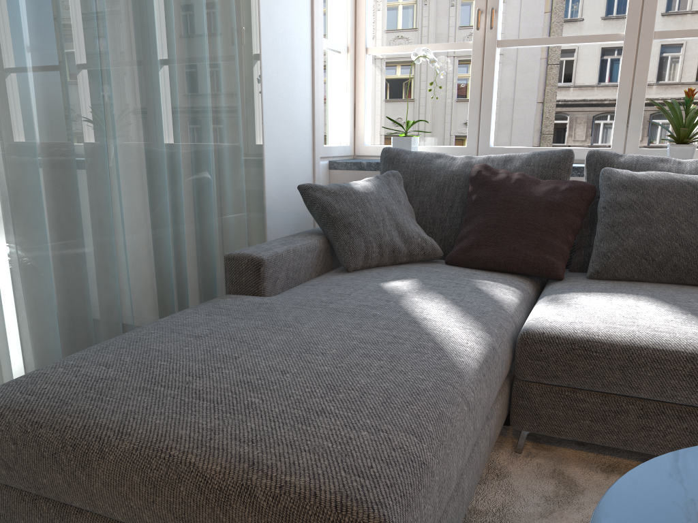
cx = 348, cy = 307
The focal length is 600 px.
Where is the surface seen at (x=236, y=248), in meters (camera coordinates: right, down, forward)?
(-0.45, -0.24, 2.43)

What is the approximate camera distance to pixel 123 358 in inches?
54.2

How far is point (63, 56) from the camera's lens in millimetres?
1589

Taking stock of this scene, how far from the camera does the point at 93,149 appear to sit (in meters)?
1.71

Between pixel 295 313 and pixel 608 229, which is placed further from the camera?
pixel 608 229

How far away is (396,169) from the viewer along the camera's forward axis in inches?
104

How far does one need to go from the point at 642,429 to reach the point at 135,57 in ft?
5.92

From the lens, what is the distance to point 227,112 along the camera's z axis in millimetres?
2268

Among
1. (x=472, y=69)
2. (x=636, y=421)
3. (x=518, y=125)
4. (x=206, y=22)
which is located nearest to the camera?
(x=636, y=421)

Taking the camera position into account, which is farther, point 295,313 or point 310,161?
point 310,161

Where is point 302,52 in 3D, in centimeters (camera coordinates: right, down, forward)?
(-21, -115, 273)

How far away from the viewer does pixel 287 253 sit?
2.08 metres

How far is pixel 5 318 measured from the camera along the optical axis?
1.52 meters

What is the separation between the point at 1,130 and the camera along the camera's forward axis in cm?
145

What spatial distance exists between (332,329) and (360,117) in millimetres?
2049

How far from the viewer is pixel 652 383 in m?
1.57

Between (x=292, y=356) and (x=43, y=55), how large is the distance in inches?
39.7

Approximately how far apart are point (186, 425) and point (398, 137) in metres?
2.25

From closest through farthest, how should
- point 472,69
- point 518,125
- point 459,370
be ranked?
point 459,370
point 472,69
point 518,125

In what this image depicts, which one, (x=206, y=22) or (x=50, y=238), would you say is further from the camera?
(x=206, y=22)

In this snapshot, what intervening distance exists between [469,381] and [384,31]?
63911mm

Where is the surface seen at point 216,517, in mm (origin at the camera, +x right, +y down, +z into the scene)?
(-210, 334, 956)

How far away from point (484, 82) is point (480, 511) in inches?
87.5
